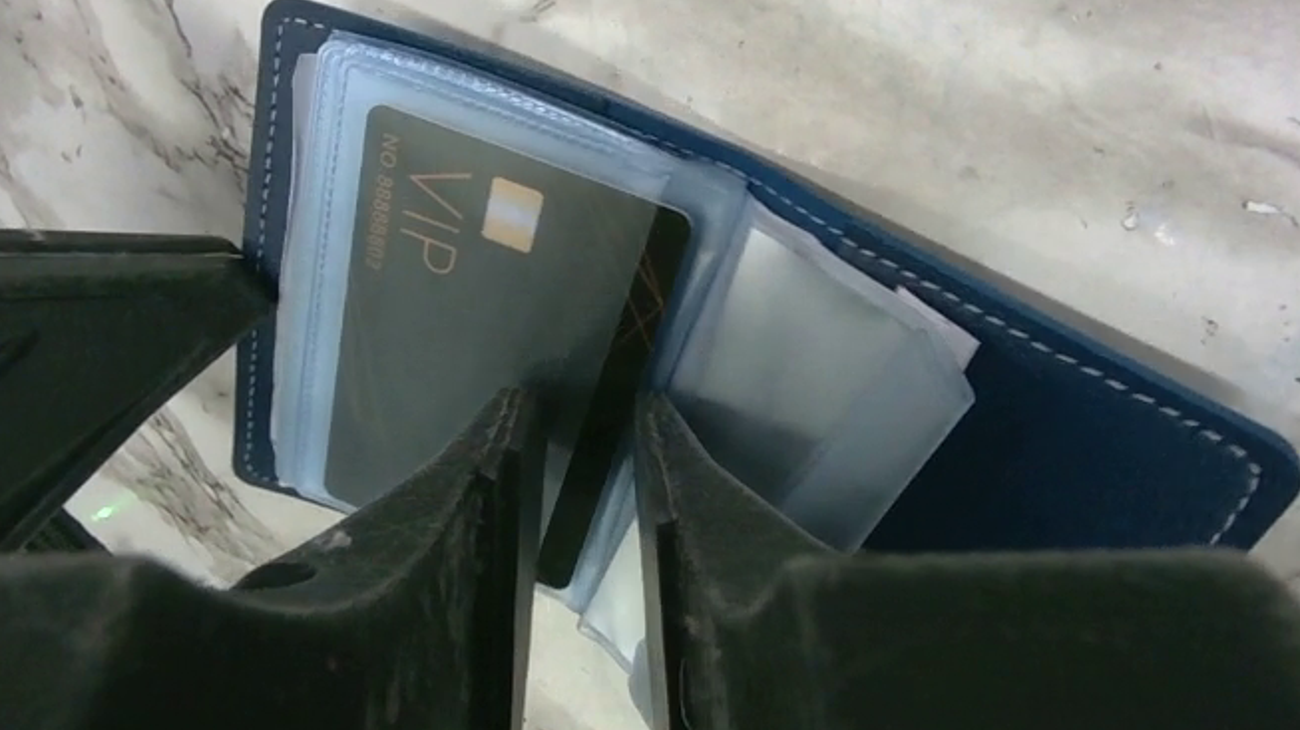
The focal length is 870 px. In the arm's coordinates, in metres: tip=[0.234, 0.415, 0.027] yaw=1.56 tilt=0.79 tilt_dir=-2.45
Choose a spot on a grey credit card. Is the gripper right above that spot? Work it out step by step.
Grey credit card: at (496, 239)
Going straight down, the gripper lands at: (585, 408)
Error right in the picture: about -0.009 m
Error up in the picture: about 0.031 m
Picture right, in the arm's axes = (cos(yaw), sin(yaw)) = (cos(1.56), sin(1.56)) = (0.011, 1.000)
Picture up, in the arm's axes = (-sin(yaw), cos(yaw)) = (-1.000, 0.011)
Move = error right * picture right + error up * picture up = -0.009 * (0.011, 1.000) + 0.031 * (-1.000, 0.011) = (-0.031, -0.009) m
Target = tip + move = (0.234, 0.415) + (-0.031, -0.009) = (0.203, 0.406) m
Length of the move = sqrt((-0.031)^2 + (-0.009)^2) = 0.032 m
Lined up (within 0.02 m)? 0.032 >= 0.02, so no
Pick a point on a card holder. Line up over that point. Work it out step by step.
Card holder: at (1093, 458)
Going straight down, the gripper lands at: (585, 408)
Error right in the picture: about 0.076 m
Error up in the picture: about 0.008 m (as if seen from straight overhead; perspective puts the point's pixel below the landing spot)
Picture right, in the arm's axes = (cos(yaw), sin(yaw)) = (cos(1.56), sin(1.56)) = (0.011, 1.000)
Picture up, in the arm's axes = (-sin(yaw), cos(yaw)) = (-1.000, 0.011)
Move = error right * picture right + error up * picture up = 0.076 * (0.011, 1.000) + 0.008 * (-1.000, 0.011) = (-0.007, 0.076) m
Target = tip + move = (0.234, 0.415) + (-0.007, 0.076) = (0.227, 0.491) m
Length of the move = sqrt((-0.007)^2 + 0.076^2) = 0.076 m
Lined up before moving (within 0.02 m)? 0.076 >= 0.02, so no
